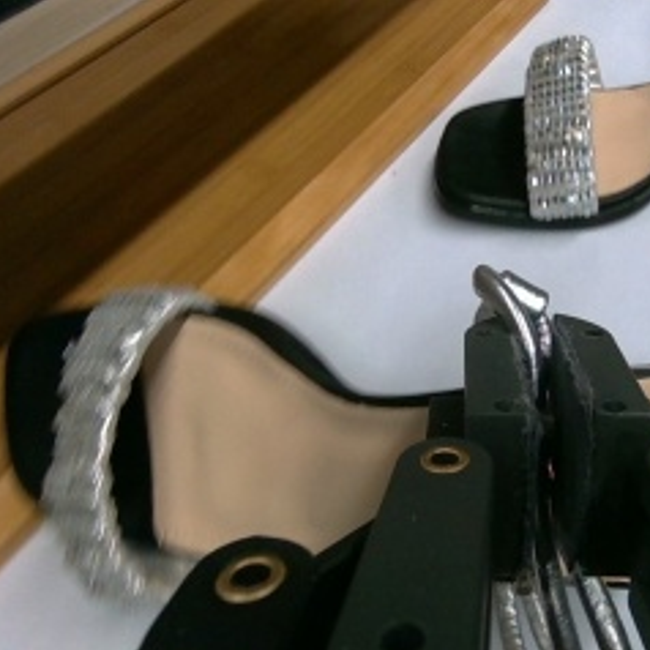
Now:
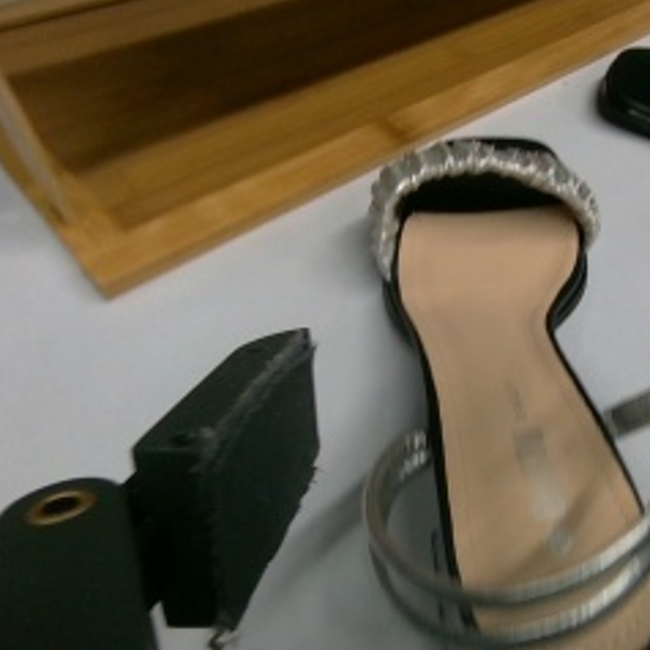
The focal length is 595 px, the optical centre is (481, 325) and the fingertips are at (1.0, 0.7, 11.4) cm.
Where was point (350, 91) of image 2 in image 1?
[136, 275]
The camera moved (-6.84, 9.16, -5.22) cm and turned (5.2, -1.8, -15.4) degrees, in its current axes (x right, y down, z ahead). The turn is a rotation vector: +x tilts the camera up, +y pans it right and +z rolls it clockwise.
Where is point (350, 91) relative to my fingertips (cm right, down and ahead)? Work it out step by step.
In image 1: (136, 275)
Lens distortion: small
Without the rotation = (136, 275) rotated by (-5.2, 1.8, 15.4) degrees = (181, 244)
Shift in x = 181 - 350 = -169 px
Pixels from centre = 181 - 481 = -300 px
Depth = (focal length * move right - pixels from centre * move ahead) / shift = (595 * (-6.84) - (-300) * (-5.22)) / (-169) = (-4069.8 - 1566) / (-169) = -5635.8 / (-169) = 33.3 cm
Right of the camera = (x - centre x) * depth / focal length = (350 - 481) * 33.3 / 595 = -7.3 cm
Down from the camera = (y - centre y) * depth / focal length = (91 - 325) * 33.3 / 595 = -13.1 cm
Offset = (right, down, depth) - fingertips = (-7.3, -13.1, 33.3) - (1.0, 0.7, 11.4) = (-8.3, -13.8, 21.9) cm
Between the fingers? no
